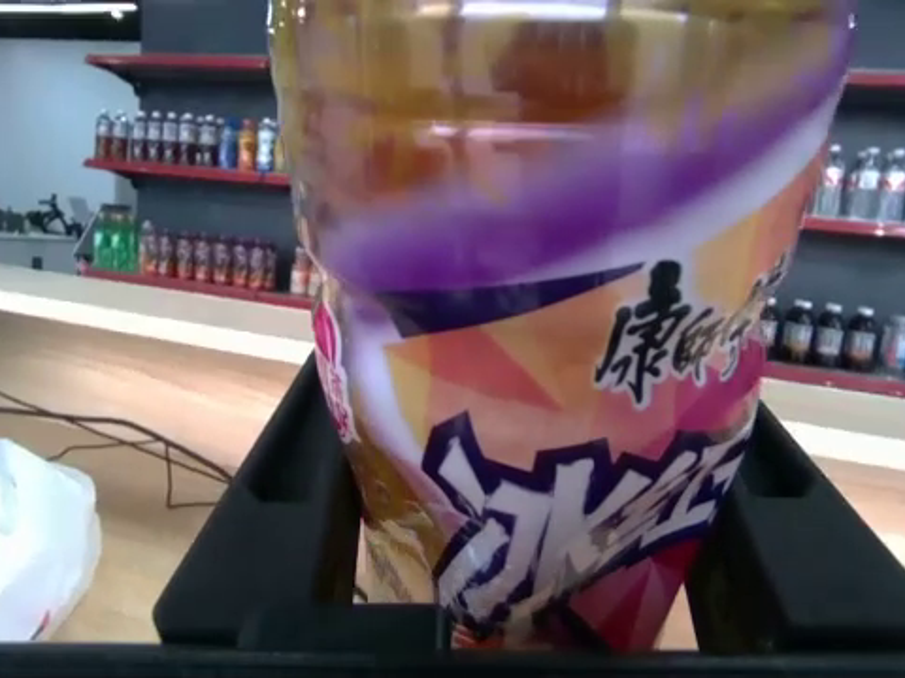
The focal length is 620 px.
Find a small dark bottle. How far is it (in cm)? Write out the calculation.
Location: (828, 339)
Opposite edges: (825, 366), (833, 303)
Size in the image = √((833 − 825)² + (366 − 303)²) = 64 px
Actual size ≈ 17.4 cm
Distance from the camera = focal length × actual size / size in the image = 620 × 17.4 / 64 = 168.6 cm
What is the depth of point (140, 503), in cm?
55.8
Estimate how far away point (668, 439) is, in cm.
7.0
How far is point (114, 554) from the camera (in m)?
0.479
